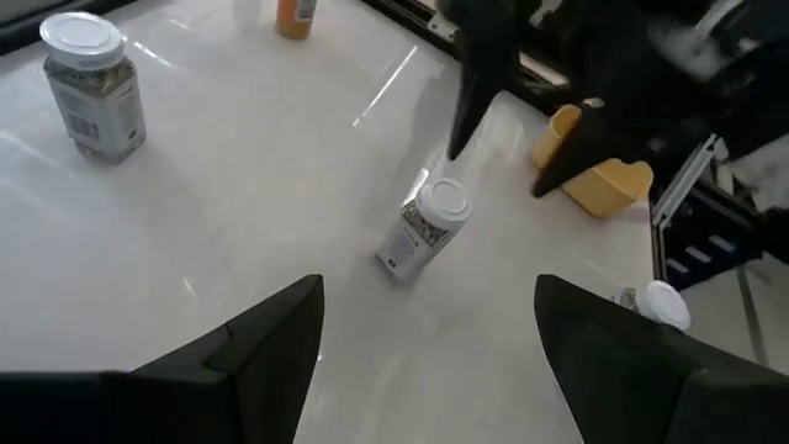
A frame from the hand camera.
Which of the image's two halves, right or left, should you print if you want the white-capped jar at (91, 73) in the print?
left
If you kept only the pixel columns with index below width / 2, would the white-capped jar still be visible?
yes
